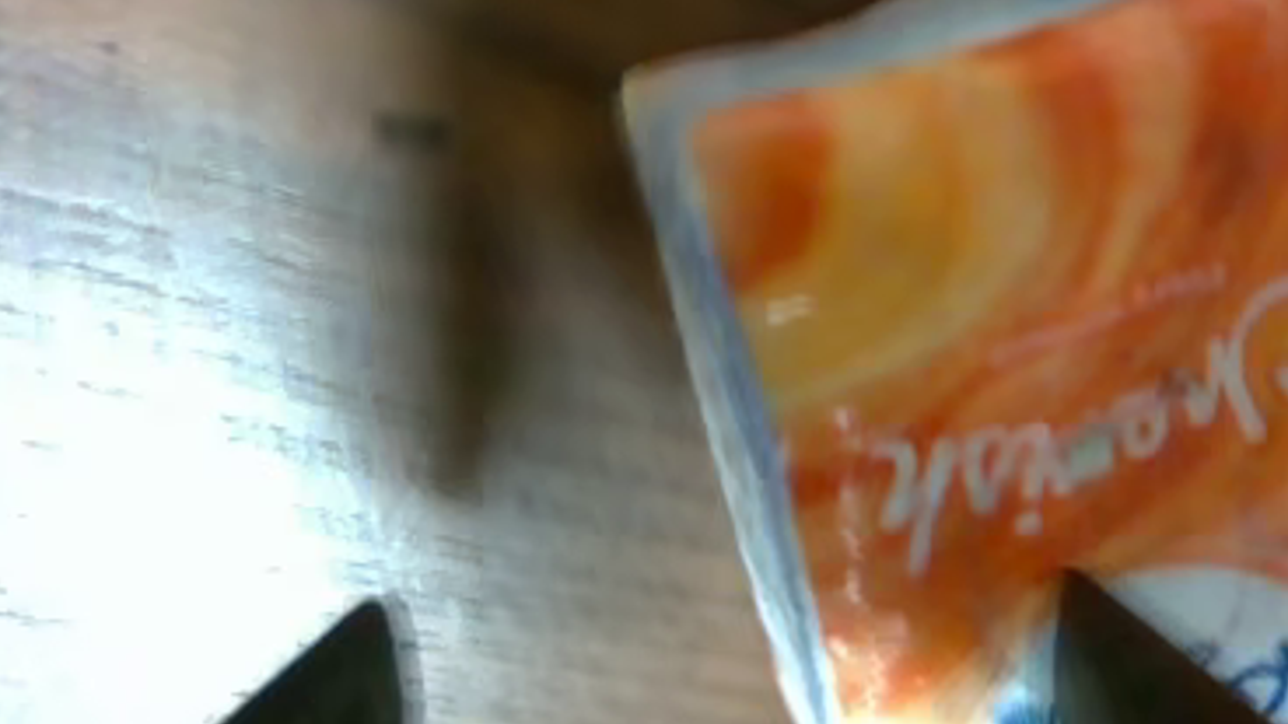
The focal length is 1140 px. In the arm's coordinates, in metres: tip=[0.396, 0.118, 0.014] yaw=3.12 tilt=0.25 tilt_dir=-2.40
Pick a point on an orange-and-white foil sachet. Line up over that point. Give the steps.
Orange-and-white foil sachet: at (1023, 344)
Going straight down, the gripper lands at: (657, 554)
Error right in the picture ≈ 0.024 m
Error up in the picture ≈ 0.030 m
Picture right, in the arm's axes = (cos(yaw), sin(yaw)) = (cos(3.12), sin(3.12)) = (-1.000, 0.022)
Picture up, in the arm's axes = (-sin(yaw), cos(yaw)) = (-0.022, -1.000)
Move = error right × picture right + error up × picture up = 0.024 × (-1.000, 0.022) + 0.030 × (-0.022, -1.000) = (-0.025, -0.029) m
Goal = tip + move = (0.396, 0.118) + (-0.025, -0.029) = (0.371, 0.089) m
Length of the move = √((-0.025)² + (-0.029)²) = 0.038 m
Lined up before moving (within 0.02 m)? 0.038 ≥ 0.02, so no
